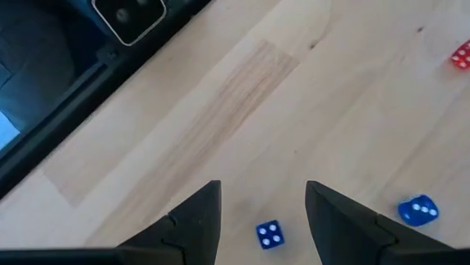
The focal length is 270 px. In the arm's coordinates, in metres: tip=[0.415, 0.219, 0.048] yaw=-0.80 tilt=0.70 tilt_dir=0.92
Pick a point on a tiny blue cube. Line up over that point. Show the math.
Tiny blue cube: pixel (268, 234)
Spot straight below the gripper: (271, 207)
Error right in the image ≈ -0.002 m
Error up in the image ≈ -0.016 m
Image right, in the arm's axes = (cos(yaw), sin(yaw)) = (cos(-0.80), sin(-0.80)) = (0.697, -0.717)
Image up, in the arm's axes = (-sin(yaw), cos(yaw)) = (0.717, 0.697)
Move = error right × image right + error up × image up = -0.002 × (0.697, -0.717) + (-0.016) × (0.717, 0.697) = (-0.013, -0.010) m
New position = tip + move = (0.415, 0.219) + (-0.013, -0.010) = (0.402, 0.209) m
Distance to move = √((-0.013)² + (-0.010)²) = 0.016 m
Lined up before the move (within 0.02 m)? 0.016 < 0.02, so yes
